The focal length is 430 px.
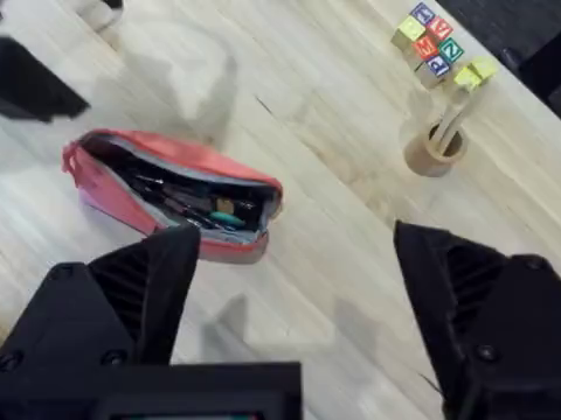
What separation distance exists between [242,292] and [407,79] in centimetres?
36.8

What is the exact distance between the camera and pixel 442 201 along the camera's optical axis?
0.559 metres

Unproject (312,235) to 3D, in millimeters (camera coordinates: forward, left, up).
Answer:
(526, -40, -31)

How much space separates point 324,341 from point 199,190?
226 millimetres

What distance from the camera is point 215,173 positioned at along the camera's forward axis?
451 mm

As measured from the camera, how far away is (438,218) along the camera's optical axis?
55.3 cm

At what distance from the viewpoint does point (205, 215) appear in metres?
0.485

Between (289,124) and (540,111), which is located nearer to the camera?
(289,124)

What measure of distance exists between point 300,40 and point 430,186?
0.266 metres

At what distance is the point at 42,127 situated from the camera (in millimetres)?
511

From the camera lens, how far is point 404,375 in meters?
0.503

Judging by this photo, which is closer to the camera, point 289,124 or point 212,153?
point 212,153

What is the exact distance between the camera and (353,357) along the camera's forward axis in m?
0.500

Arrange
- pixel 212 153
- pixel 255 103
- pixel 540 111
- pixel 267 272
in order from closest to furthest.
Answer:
1. pixel 212 153
2. pixel 267 272
3. pixel 255 103
4. pixel 540 111

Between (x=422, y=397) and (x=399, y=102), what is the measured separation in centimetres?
37.9

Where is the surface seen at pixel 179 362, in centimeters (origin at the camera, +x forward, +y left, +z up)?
(47.6, 11.1, -16.8)

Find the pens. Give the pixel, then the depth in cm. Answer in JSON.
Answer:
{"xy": [167, 193], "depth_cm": 48.2}

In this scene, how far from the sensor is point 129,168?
45.1cm

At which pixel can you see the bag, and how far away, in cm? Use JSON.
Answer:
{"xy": [103, 169], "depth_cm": 42.6}
